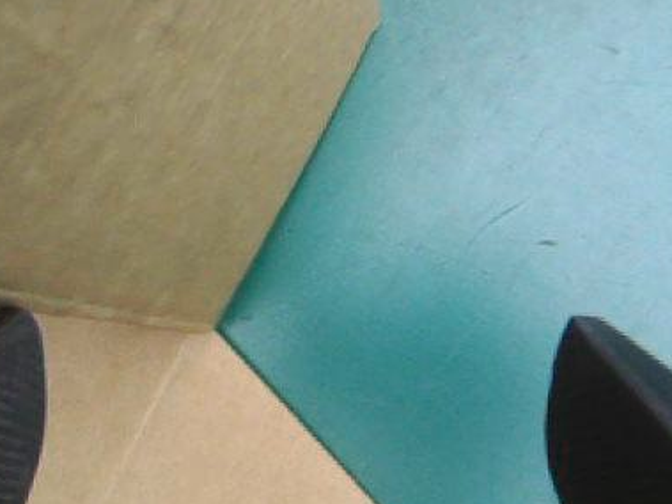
Tell me whether the spot at x=188, y=201 is closer to the camera than the spot at x=105, y=467. Answer: Yes.
How much distance separates the camera from the spot at x=373, y=341? Answer in a sentence. Answer: From the lens, the spot at x=373, y=341 is about 0.238m away.
Is the spot at x=649, y=105 nearer the camera than the spot at x=571, y=414 is? Answer: No.
At what distance from the camera does the spot at x=463, y=144 appear? Answer in a sentence. Answer: The spot at x=463, y=144 appears at a camera distance of 0.237m.
What's the camera depth reading for the spot at x=571, y=93? Answer in a sentence. Answer: From where the picture was taken, the spot at x=571, y=93 is about 0.236m away.
Let me check the distance from the spot at x=463, y=144 to the spot at x=105, y=467. Answer in a sentence. Answer: Taking depth into account, the spot at x=463, y=144 and the spot at x=105, y=467 are 0.129m apart.
Compute the norm of the vector from the spot at x=571, y=93 to the spot at x=649, y=105. Answer in a sentence. Answer: From the spot at x=571, y=93 to the spot at x=649, y=105 it is 0.020m.
I want to know how far the spot at x=373, y=341 is from the spot at x=188, y=201. Answer in a sentence. Answer: From the spot at x=373, y=341 to the spot at x=188, y=201 it is 0.086m.
